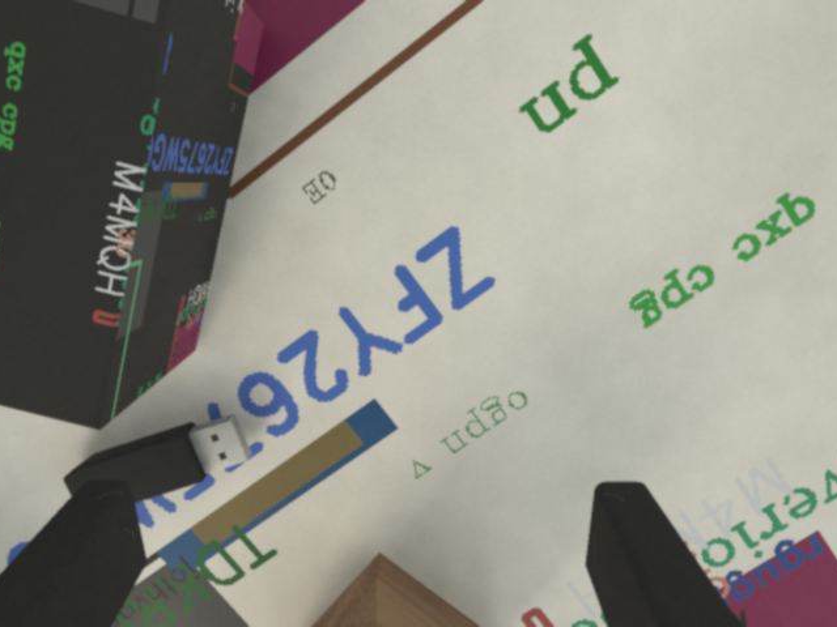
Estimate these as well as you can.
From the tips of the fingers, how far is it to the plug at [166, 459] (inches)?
2.6 inches away.

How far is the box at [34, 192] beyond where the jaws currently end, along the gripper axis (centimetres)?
Something like 0.5 centimetres.

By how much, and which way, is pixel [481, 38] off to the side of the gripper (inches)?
Close to 1.0 inches to the right.

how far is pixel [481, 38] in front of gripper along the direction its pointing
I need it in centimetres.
About 6.5 centimetres.

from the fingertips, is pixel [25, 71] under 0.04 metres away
No

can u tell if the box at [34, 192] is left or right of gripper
left

